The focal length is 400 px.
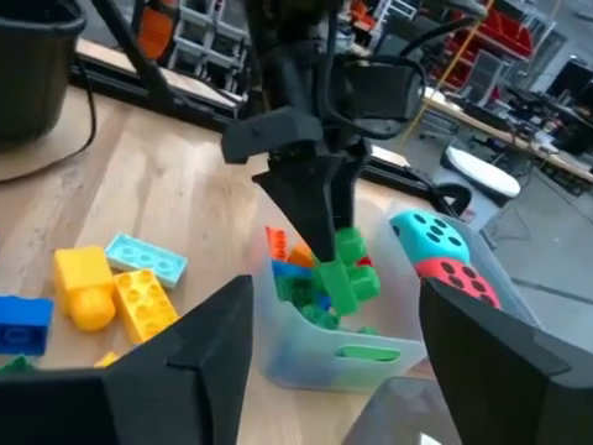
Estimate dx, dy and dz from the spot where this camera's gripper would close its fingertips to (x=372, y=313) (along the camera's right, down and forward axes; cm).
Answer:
(6.6, 7.4, 30.0)

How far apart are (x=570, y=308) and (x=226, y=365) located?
3.210 m

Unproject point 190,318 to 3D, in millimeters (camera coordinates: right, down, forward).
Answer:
(-21, 19, 79)

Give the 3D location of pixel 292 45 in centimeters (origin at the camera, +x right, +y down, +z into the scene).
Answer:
(-0.3, -11.9, 26.8)

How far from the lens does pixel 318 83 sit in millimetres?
268

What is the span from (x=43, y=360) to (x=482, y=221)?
225.1cm

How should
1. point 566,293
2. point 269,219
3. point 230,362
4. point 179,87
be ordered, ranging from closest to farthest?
point 230,362 < point 269,219 < point 179,87 < point 566,293

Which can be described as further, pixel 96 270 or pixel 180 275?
pixel 180 275

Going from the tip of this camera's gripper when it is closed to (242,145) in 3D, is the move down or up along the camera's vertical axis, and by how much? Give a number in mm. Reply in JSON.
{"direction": "up", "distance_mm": 63}

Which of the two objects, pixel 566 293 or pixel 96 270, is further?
pixel 566 293

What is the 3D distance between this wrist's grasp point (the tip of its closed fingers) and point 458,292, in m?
0.030

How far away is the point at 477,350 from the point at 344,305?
0.752 feet

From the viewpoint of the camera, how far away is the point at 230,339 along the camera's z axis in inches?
3.09

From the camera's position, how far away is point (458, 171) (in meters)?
2.039

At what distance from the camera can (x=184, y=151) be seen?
20.57 inches

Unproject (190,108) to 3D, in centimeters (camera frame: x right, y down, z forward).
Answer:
(-15.3, -16.5, 58.1)

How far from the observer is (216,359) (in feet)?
0.231

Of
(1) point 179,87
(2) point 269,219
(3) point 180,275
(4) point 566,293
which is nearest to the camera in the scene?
(3) point 180,275

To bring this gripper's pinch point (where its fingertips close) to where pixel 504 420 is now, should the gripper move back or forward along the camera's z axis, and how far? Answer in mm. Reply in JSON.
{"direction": "back", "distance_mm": 40}

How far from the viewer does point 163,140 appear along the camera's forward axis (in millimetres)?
520

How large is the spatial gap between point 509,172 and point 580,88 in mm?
2755

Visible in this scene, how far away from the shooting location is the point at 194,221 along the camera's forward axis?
0.420m

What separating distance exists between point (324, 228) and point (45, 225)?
0.239 metres

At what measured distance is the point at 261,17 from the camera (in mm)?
272

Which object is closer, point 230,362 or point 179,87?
point 230,362

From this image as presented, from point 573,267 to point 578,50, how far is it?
9.612 feet

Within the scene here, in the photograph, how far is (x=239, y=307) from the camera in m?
0.085
